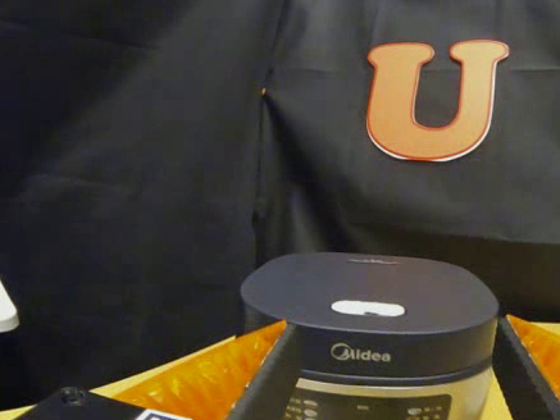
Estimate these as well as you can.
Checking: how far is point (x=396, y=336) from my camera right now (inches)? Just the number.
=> 9
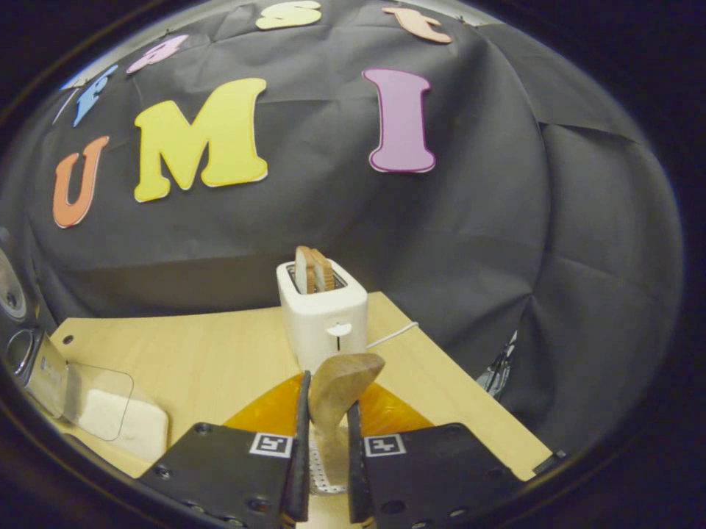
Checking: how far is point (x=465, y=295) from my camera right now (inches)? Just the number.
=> 24
